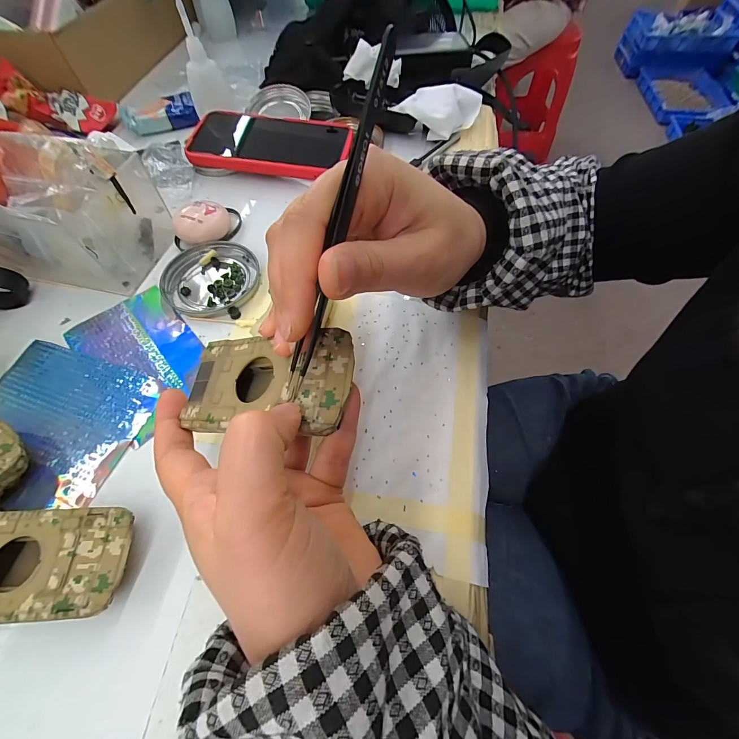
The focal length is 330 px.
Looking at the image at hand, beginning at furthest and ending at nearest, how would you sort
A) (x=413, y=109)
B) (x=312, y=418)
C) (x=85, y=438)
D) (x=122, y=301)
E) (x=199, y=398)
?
(x=413, y=109) → (x=122, y=301) → (x=85, y=438) → (x=199, y=398) → (x=312, y=418)

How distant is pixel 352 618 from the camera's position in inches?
3.65

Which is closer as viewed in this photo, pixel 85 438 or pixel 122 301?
pixel 85 438

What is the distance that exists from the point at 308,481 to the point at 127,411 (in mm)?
157

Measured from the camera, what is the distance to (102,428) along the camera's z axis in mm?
225

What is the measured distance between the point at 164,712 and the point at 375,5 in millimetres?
749

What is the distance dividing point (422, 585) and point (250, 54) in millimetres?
803

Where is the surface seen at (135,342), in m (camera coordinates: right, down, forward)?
(-0.179, -0.021, 0.254)

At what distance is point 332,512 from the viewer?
153mm

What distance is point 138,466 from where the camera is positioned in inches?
8.34

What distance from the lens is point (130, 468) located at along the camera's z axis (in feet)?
0.694

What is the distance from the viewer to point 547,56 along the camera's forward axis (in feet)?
4.599

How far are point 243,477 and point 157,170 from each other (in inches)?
15.52

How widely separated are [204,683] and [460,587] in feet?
0.416

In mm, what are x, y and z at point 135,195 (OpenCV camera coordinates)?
(-209, -155, 295)

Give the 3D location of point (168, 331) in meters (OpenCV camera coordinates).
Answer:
(-0.159, -0.030, 0.261)

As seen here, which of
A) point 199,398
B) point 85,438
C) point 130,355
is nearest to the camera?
point 199,398

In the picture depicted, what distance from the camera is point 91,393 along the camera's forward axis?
9.33 inches

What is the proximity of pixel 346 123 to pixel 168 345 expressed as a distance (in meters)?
0.341

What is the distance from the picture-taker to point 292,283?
0.399ft

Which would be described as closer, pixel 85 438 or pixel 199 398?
pixel 199 398

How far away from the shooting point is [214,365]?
18.0cm

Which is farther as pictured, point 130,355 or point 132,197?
point 132,197
